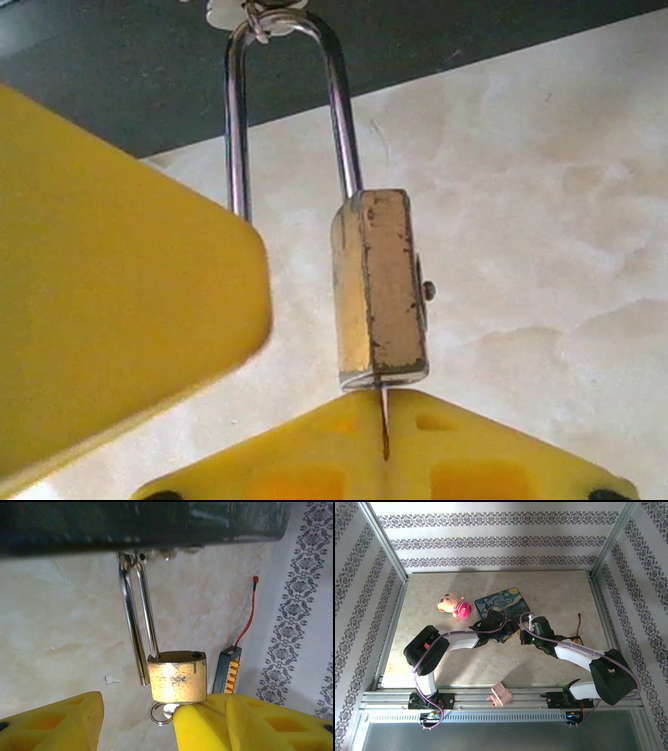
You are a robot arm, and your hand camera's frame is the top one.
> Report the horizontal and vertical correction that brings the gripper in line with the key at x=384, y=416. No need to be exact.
Right 0 millimetres, then up 11 millimetres.
